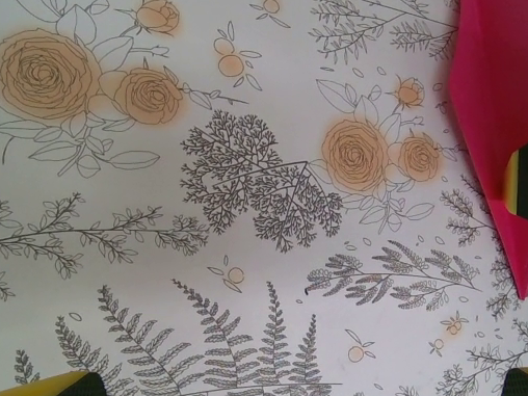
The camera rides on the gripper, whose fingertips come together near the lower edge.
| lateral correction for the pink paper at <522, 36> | right |
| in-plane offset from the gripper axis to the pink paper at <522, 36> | right: 5.6 inches, up: 3.0 inches |
